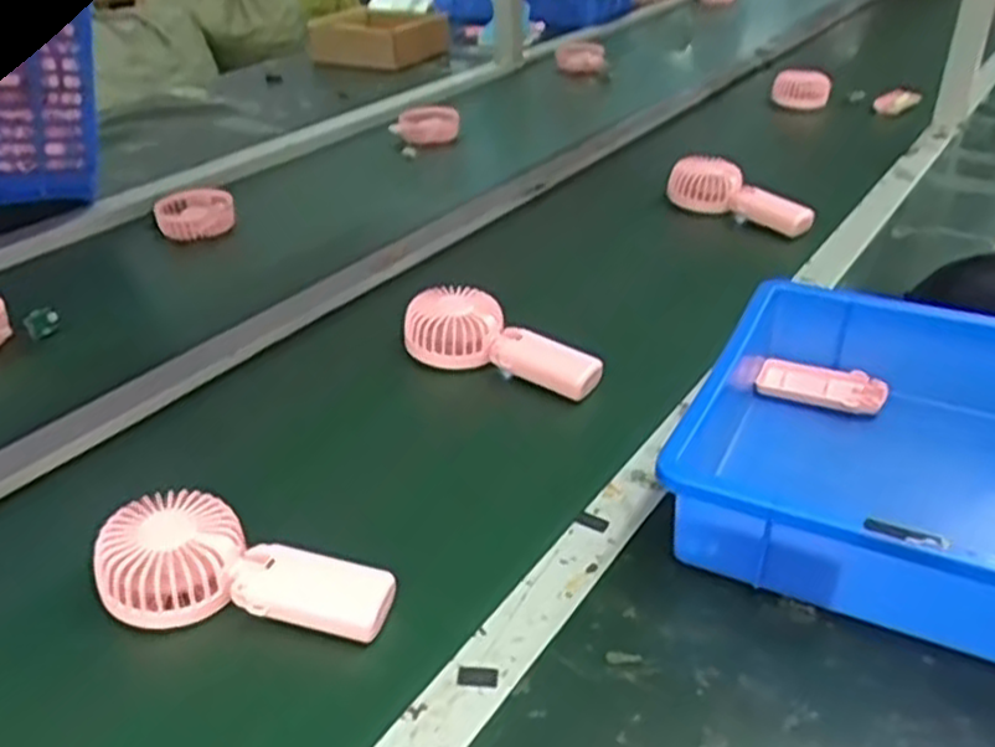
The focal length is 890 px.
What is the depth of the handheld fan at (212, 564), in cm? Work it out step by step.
Edges: (92, 558), (395, 578)
Actual size ≈ 18.7 cm
Size in the image = √((395 − 92)² + (578 − 558)²) = 304 px
Depth = focal length × actual size ÷ size in the image = 890 × 18.7 ÷ 304 = 54.7 cm
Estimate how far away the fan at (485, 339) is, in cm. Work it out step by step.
Edges: (403, 316), (602, 363)
Actual size ≈ 18.3 cm
Size in the image = √((602 − 403)² + (363 − 316)²) = 204 px
Depth = focal length × actual size ÷ size in the image = 890 × 18.3 ÷ 204 = 79.8 cm
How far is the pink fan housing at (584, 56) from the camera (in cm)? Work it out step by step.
Edges: (554, 59), (605, 57)
Actual size ≈ 9.5 cm
Size in the image = √((605 − 554)² + (59 − 57)²) = 51 px
Depth = focal length × actual size ÷ size in the image = 890 × 9.5 ÷ 51 = 165.8 cm
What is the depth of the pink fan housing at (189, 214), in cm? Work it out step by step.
Edges: (155, 221), (235, 207)
Actual size ≈ 9.7 cm
Size in the image = √((235 − 155)² + (221 − 207)²) = 81 px
Depth = focal length × actual size ÷ size in the image = 890 × 9.7 ÷ 81 = 106.6 cm
